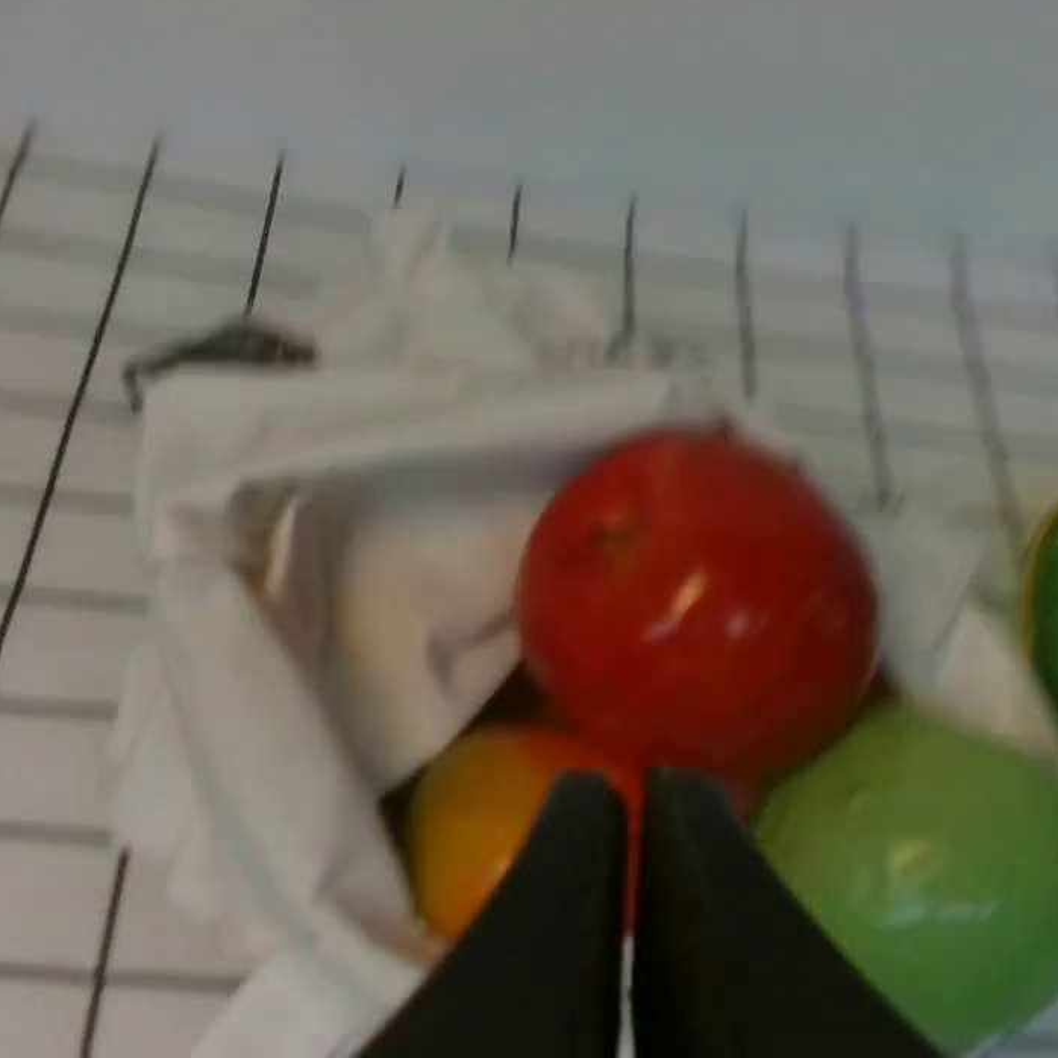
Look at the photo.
the red apple @ (694, 582) physical width - 7.9 cm
the red apple @ (694, 582) depth from viewpoint - 27.5 cm
